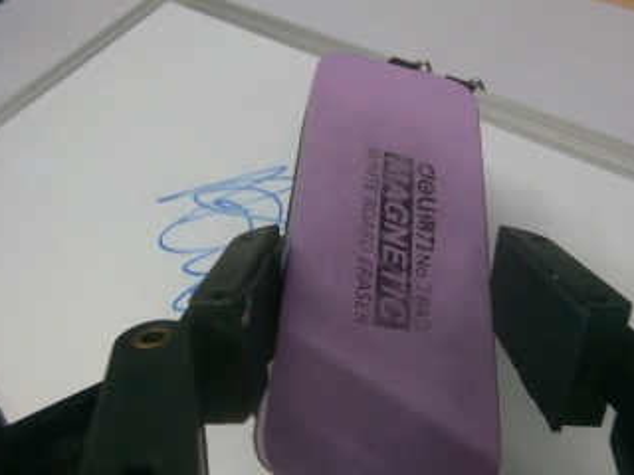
(1) The purple eraser at <391, 268> to point <545, 177>, how far in meters? No need to be exact.
Solution: 0.13 meters
(2) Going by depth from the camera, is point <300, 319> the nearer one relative to point <151, 246>? True or false?
Solution: true
(3) Does the purple eraser at <391, 268> fall at a range of less than 0.05 meters from the camera? True or false?
Solution: false
(4) What's the z-distance of point <230, 208> from the camera in meters? No need to be exact.
Solution: 0.21 meters
(5) Point <117, 264> is how far from point <300, 319> in meters? No need to be exact.
Solution: 0.16 meters
(6) As seen in the photo, which lies farther from the camera: point <211, 210> or point <545, 177>?
Solution: point <211, 210>
(7) What's the straight distance from point <296, 131> over to point <211, 210> in meters? No need to be exact.
Solution: 0.06 meters
(8) Report the depth value at point <117, 264>. Measure in meters. No need to be exact.
Solution: 0.21 meters
